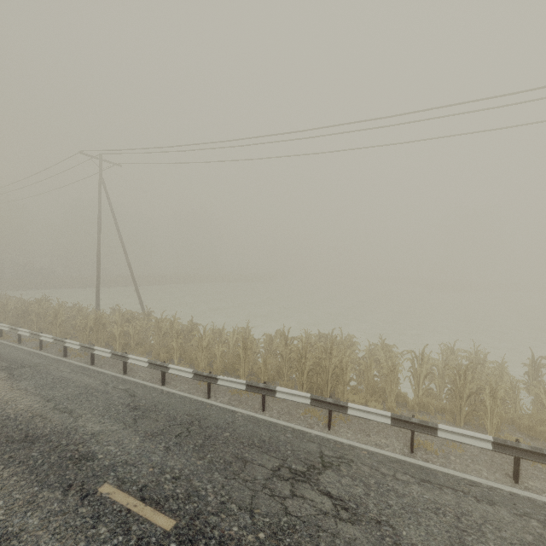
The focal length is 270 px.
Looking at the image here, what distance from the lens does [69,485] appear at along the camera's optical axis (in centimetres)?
517

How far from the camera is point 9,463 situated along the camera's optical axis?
5664 mm

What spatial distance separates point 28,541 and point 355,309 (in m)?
30.4

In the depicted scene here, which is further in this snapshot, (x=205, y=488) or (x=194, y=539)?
(x=205, y=488)

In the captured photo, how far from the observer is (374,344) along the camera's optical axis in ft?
40.6

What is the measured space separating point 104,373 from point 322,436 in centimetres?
845

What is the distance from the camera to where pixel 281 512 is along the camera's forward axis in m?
4.73

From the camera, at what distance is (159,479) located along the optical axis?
5348 millimetres

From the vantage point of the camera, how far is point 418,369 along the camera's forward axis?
922cm

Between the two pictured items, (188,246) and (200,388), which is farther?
(188,246)

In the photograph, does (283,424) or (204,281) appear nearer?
(283,424)

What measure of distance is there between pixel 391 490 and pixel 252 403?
4571 mm

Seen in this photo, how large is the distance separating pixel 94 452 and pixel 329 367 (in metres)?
6.71

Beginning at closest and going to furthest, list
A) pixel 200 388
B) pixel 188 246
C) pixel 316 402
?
pixel 316 402 < pixel 200 388 < pixel 188 246

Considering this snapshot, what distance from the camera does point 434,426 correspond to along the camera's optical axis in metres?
6.20

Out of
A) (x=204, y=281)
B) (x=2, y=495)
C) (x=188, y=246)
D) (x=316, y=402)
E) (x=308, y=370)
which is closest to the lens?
(x=2, y=495)

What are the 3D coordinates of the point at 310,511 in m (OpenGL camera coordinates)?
(0.66, -4.16, -4.76)

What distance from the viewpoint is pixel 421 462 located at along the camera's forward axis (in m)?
6.15

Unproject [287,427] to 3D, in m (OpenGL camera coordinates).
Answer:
(0.40, -4.14, -7.30)
